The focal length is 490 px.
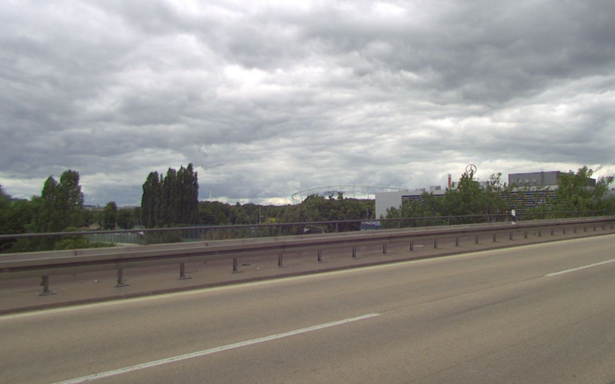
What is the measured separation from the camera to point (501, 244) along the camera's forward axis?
17516 millimetres

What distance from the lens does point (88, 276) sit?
33.0 ft

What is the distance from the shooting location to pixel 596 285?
9084 millimetres

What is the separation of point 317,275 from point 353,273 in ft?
2.80

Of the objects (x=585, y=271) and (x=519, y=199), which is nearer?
(x=585, y=271)

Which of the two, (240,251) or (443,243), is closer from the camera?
(240,251)

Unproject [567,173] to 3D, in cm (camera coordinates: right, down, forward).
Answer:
(1750, -118, 3314)

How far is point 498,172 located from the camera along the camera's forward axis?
3667 cm

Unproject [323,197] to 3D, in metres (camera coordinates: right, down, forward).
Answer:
(1.98, 0.68, 59.99)

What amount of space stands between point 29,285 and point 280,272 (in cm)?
504

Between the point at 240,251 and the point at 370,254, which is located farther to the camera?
the point at 370,254

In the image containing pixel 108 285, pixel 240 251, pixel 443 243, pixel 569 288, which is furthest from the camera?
pixel 443 243

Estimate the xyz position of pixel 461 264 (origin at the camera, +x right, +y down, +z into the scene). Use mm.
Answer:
(3932, 1782, 12502)

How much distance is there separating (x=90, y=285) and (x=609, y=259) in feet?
42.2

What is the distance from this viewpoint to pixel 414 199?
38.7 metres

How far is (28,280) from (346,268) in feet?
22.7

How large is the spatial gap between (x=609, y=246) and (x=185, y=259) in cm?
1447

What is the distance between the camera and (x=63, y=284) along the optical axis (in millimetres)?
9487

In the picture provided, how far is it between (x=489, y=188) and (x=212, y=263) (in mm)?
30132

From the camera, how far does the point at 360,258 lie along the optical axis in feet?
44.0

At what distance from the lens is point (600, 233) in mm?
23325

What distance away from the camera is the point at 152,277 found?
407 inches

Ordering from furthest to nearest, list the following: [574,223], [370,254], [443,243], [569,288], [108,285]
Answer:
[574,223], [443,243], [370,254], [108,285], [569,288]
